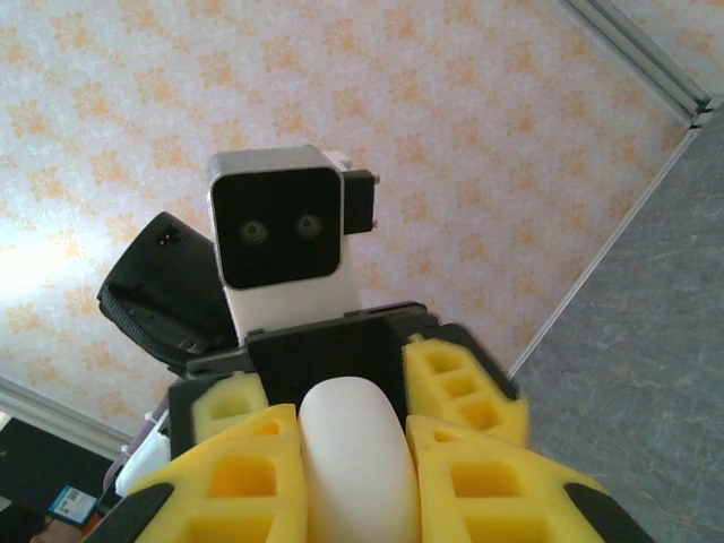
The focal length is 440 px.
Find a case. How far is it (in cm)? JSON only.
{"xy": [348, 475], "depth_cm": 6.7}
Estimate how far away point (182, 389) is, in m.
0.123
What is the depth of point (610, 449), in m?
0.511
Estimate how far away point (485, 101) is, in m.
0.708
